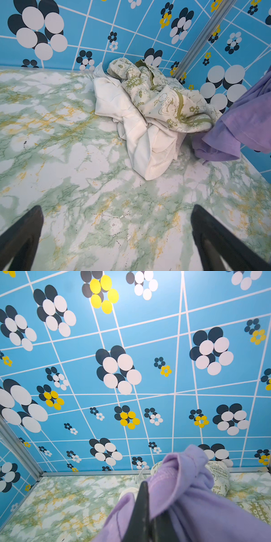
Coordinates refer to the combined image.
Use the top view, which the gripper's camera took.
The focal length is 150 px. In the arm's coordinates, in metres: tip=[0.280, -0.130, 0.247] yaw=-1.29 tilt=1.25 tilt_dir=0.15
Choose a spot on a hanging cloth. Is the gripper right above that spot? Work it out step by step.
Hanging cloth: at (269, 103)
Where the gripper would land: (65, 256)
Offset right in the image ≈ 0.319 m
Offset up in the image ≈ 0.206 m
Image right, in the arm's axes = (cos(yaw), sin(yaw)) = (cos(-1.29), sin(-1.29)) = (0.277, -0.961)
Image up, in the arm's axes = (-sin(yaw), cos(yaw)) = (0.961, 0.277)
Move = offset right × image right + offset up × image up = 0.319 × (0.277, -0.961) + 0.206 × (0.961, 0.277) = (0.286, -0.249) m
New position = tip + move = (0.280, -0.130) + (0.286, -0.249) = (0.566, -0.379) m
Length of the move = √(0.286² + (-0.249)²) = 0.379 m
Lined up (within 0.02 m)? 0.379 ≥ 0.02, so no
